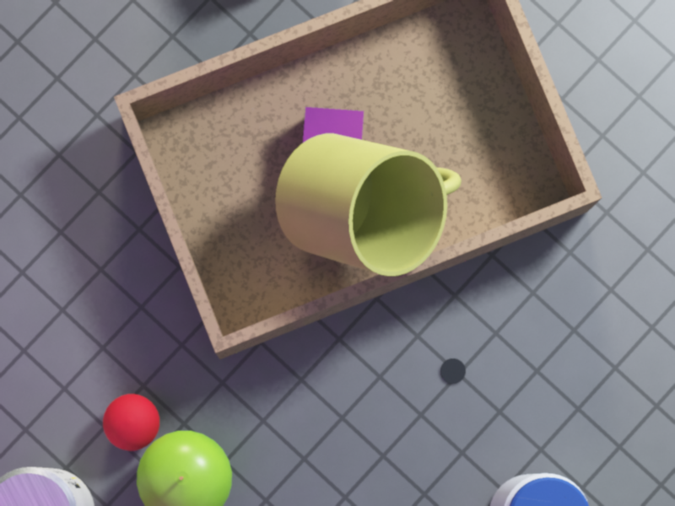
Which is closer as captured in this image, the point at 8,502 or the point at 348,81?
the point at 8,502

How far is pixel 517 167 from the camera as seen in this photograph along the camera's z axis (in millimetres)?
1515

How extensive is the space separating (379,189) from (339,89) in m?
0.098

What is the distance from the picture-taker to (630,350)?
59.18 inches

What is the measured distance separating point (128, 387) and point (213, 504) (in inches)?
4.73

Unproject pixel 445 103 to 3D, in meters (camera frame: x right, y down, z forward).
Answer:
(0.083, -0.114, 1.520)

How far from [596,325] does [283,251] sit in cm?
24.3

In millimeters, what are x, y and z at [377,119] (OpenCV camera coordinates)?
(30, -102, 1517)

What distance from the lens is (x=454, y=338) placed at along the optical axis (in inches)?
59.13

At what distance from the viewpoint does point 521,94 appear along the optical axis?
1522 mm

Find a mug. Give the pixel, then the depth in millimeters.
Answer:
[382, 207], 1465 millimeters

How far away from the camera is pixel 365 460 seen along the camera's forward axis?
4.889ft

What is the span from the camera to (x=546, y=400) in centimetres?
149.8

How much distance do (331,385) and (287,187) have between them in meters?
0.170

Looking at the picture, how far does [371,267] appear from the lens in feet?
4.532

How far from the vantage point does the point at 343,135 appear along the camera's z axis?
1472 millimetres

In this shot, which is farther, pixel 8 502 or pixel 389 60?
pixel 389 60
